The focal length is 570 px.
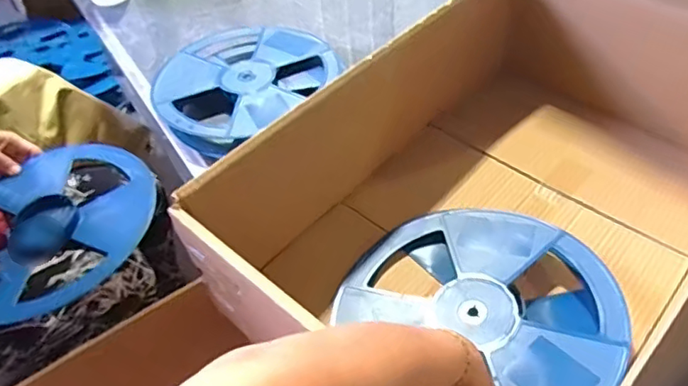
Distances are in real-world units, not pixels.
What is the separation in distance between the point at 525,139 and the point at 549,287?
0.866 ft

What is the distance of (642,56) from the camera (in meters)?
0.83

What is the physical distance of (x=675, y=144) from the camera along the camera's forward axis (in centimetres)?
83.6

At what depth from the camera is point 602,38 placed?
33.93 inches

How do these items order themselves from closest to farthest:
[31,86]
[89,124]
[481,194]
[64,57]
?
[481,194] < [31,86] < [89,124] < [64,57]

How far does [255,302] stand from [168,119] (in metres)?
0.50

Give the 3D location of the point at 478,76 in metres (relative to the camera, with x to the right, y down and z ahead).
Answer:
(0.219, -0.189, 0.903)

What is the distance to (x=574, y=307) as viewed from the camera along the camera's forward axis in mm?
669

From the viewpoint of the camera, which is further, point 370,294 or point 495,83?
point 495,83

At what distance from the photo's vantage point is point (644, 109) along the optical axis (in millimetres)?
857

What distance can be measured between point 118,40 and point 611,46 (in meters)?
0.95

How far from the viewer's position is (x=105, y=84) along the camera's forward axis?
1701 millimetres

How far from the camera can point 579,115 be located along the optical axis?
0.91 metres

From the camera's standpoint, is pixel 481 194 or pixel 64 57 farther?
pixel 64 57

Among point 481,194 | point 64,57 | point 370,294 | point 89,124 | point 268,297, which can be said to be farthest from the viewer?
point 64,57

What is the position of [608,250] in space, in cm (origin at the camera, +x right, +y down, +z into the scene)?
(34.1, 7.4, 71.3)

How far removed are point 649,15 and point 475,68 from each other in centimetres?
26.2

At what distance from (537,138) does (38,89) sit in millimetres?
1062

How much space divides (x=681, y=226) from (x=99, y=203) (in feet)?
2.72

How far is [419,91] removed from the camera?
83.7 cm

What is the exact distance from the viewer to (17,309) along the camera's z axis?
0.79 m

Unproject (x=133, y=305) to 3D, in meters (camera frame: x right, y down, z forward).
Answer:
(-0.300, 0.161, 0.827)

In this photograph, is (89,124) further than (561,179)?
Yes
